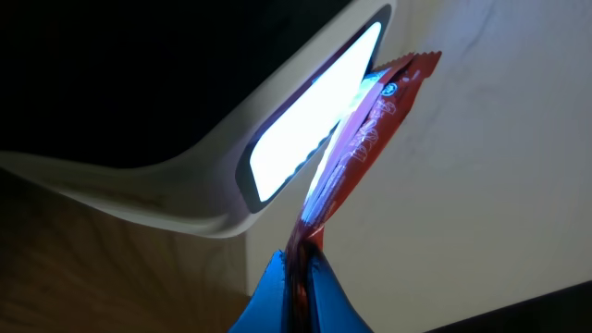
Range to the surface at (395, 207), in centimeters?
Roughly 29.4 cm.
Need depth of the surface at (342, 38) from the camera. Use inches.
I'd say 3.7 in.
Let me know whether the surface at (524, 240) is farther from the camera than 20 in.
No.
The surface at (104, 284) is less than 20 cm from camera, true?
Yes.
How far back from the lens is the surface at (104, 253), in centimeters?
Depth: 14.7 cm.
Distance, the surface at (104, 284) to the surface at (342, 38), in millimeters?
Roughly 167 mm.
